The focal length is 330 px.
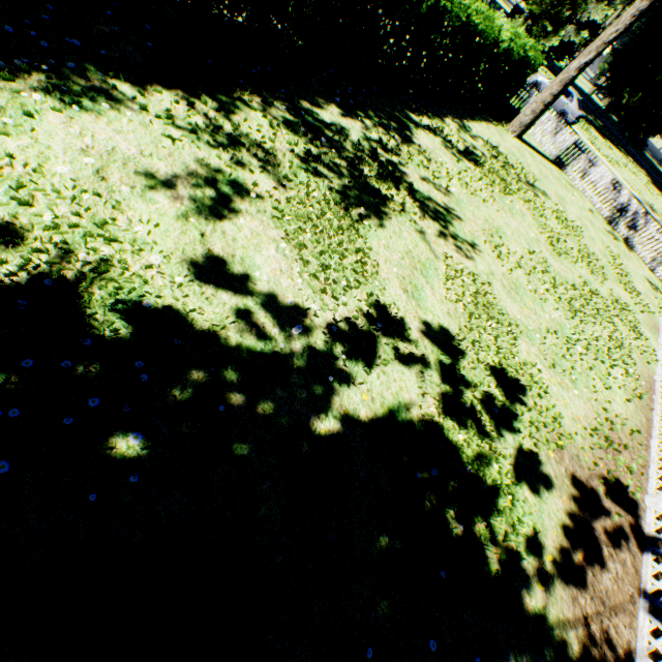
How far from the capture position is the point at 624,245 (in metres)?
15.7

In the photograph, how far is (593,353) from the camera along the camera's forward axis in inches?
321

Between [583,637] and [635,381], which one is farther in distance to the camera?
[635,381]

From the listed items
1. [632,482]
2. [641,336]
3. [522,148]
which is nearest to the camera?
[632,482]

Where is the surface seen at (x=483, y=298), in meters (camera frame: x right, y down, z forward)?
(3.09, -0.66, 6.70)

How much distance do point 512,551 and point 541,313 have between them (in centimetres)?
556

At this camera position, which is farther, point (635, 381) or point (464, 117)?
point (464, 117)

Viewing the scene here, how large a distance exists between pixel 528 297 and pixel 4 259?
9013mm

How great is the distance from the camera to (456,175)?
30.6 feet

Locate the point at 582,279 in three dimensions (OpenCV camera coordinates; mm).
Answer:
(7924, -1611, 10414)

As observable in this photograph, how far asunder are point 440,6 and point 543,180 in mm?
8330

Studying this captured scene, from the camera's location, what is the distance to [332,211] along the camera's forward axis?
559cm

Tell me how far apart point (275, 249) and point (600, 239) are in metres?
15.6

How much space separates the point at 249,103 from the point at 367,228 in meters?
3.09

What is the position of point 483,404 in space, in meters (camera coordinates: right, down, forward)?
(2.36, 1.14, 5.11)

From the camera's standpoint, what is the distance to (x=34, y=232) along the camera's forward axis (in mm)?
3172

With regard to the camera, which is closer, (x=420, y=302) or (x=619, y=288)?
(x=420, y=302)

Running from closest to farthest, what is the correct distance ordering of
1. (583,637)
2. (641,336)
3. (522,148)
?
(583,637) < (641,336) < (522,148)

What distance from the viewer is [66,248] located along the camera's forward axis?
3.21 m

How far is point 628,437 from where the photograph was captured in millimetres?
7027

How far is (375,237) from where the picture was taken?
593 centimetres

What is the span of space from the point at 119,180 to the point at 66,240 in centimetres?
108

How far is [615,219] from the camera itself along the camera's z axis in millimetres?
17172
